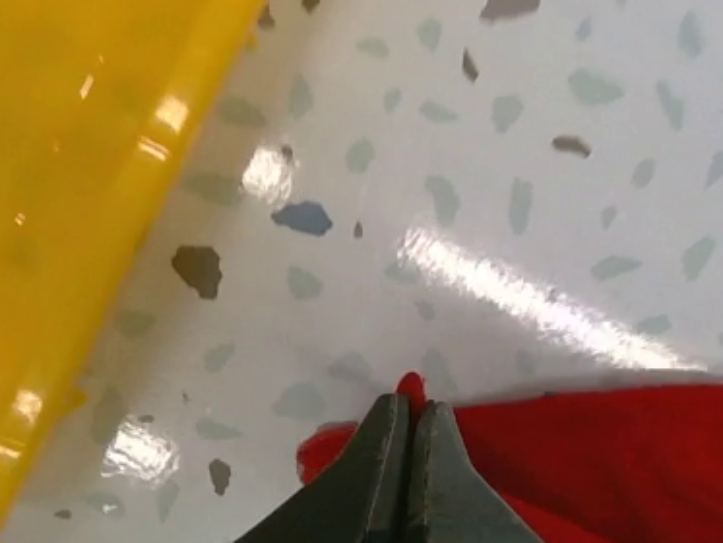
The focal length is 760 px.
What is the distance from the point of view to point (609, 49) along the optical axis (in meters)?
0.26

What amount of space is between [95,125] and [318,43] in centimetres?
7.6

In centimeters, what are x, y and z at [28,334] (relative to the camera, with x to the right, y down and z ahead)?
(-10.6, 2.0, 25.6)

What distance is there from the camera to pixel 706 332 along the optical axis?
26.5 cm

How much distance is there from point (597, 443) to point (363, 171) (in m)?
0.13

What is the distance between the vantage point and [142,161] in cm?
19.8

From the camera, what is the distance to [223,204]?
259 millimetres

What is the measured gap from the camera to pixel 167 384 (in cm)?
26.2

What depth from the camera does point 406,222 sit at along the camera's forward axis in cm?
26.1

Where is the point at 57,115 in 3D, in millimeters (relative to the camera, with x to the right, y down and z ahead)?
(-96, -49, 253)

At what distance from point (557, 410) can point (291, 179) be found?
0.402ft

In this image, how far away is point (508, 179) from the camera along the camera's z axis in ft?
0.86

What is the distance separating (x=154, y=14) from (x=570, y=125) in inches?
5.62

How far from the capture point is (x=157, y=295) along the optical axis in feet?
0.85

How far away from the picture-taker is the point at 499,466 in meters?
0.26

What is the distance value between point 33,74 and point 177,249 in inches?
2.73

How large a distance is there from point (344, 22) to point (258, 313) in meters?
0.10

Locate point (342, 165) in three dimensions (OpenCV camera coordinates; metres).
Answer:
(-0.006, -0.036, 0.259)
